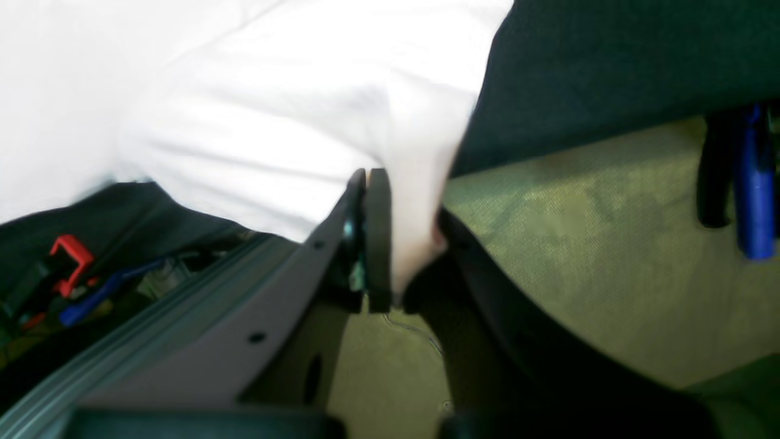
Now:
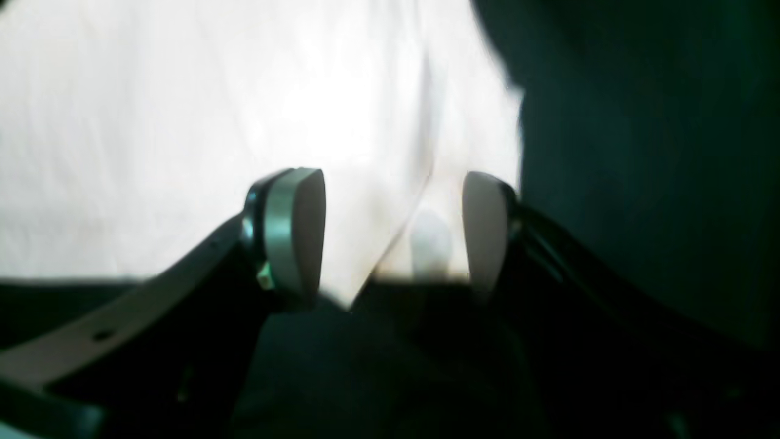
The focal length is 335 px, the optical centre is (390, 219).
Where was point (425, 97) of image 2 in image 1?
out of view
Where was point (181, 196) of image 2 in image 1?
out of view
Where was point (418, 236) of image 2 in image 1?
out of view
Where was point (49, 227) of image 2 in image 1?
out of view
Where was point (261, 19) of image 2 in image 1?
out of view
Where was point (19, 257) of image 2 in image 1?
out of view
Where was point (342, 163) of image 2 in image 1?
out of view
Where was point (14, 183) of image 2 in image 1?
out of view
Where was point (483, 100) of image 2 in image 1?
out of view
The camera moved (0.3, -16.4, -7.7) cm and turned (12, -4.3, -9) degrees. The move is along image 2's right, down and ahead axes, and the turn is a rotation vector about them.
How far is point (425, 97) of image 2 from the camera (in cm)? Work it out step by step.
In image 1: out of view, so can't triangulate
Estimated depth ≈ 22.1 cm
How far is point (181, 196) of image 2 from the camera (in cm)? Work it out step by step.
In image 1: out of view, so can't triangulate
Estimated depth ≈ 29.6 cm
